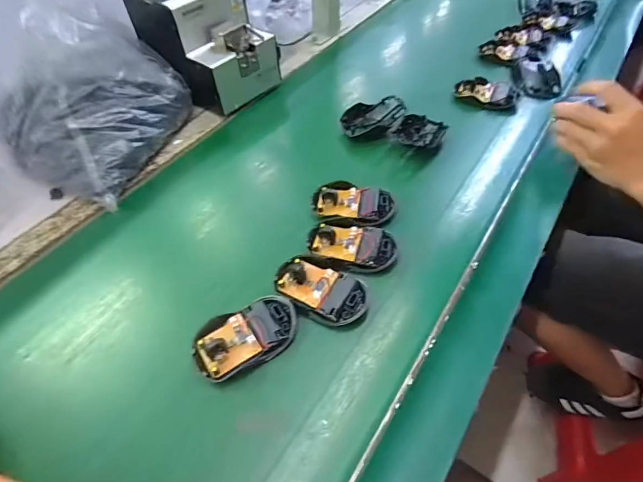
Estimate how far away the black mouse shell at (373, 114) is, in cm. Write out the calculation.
Opposite edges: (340, 126), (406, 105)
Physical size ≈ 9.6 cm
Size in the image = √((406 - 340)² + (126 - 105)²) = 69 px
Focal length ≈ 400 px
Depth = focal length × physical size / size in the image = 400 × 9.6 / 69 = 55.7 cm
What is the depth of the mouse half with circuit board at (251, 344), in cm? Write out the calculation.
Opposite edges: (194, 360), (297, 314)
Physical size ≈ 10.3 cm
Size in the image = √((297 - 194)² + (360 - 314)²) = 113 px
Depth = focal length × physical size / size in the image = 400 × 10.3 / 113 = 36.5 cm
